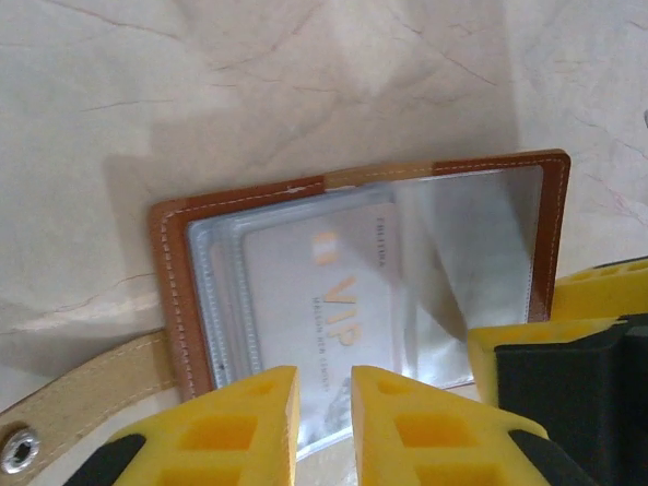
Identify whether the metal snap stud at 20,448 is left or right of the gripper in the image.
left

What distance along the pointing axis separates the jaws from the card holder at 326,273? A rough figure will do.
2 in

How far above or below the gripper's pointing line is the metal snap stud at 20,448 in the wrist camera image? A rough figure will do.
down 1 in

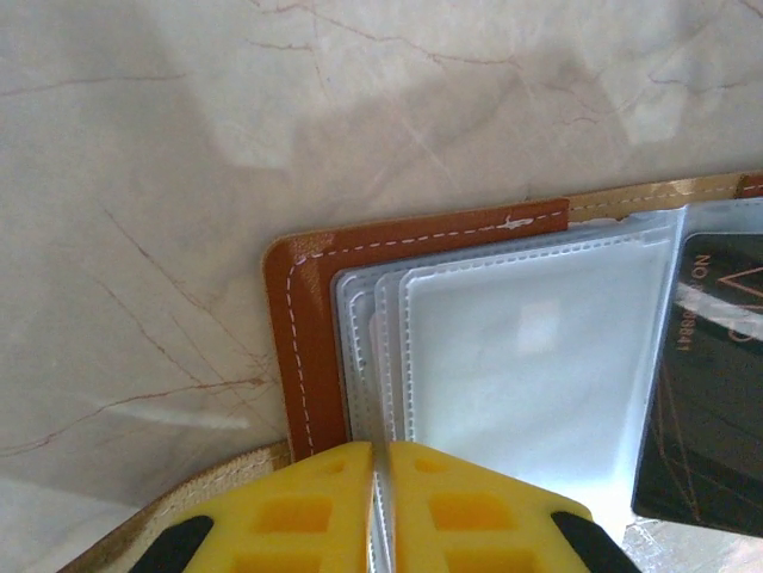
Identify whether the credit card at 700,472 is left or right of the gripper in the image.
right

